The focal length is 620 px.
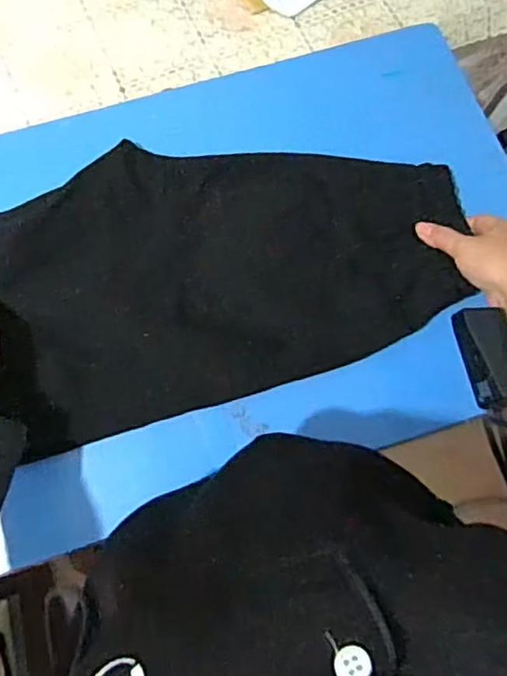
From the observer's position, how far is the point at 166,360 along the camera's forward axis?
571mm

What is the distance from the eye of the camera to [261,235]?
58.3 cm

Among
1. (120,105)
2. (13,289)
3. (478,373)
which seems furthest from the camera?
(120,105)

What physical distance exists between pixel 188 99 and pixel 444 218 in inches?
11.62

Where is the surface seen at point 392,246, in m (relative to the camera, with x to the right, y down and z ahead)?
(0.127, -0.087, 0.584)

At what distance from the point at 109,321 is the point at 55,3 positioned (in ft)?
1.267

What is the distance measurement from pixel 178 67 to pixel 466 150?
0.318m

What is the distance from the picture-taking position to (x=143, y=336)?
570 mm

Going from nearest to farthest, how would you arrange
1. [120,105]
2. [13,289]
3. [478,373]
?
[478,373] < [13,289] < [120,105]

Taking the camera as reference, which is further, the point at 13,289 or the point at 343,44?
the point at 343,44

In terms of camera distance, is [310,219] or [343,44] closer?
[310,219]

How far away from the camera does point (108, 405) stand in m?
0.557

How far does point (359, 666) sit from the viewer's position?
198 mm

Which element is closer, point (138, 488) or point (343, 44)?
point (138, 488)

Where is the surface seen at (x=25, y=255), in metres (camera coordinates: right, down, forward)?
(-0.210, -0.076, 0.547)

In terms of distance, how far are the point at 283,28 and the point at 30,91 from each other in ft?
0.966

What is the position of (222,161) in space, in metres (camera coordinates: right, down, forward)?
(-0.029, -0.170, 0.575)

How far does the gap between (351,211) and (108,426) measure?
29.6 cm

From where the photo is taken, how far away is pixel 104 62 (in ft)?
2.084

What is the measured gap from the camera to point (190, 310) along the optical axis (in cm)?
57.7

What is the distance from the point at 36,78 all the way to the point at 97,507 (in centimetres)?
44.4

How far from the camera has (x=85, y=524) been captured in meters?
0.538

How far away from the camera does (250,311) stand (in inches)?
22.87
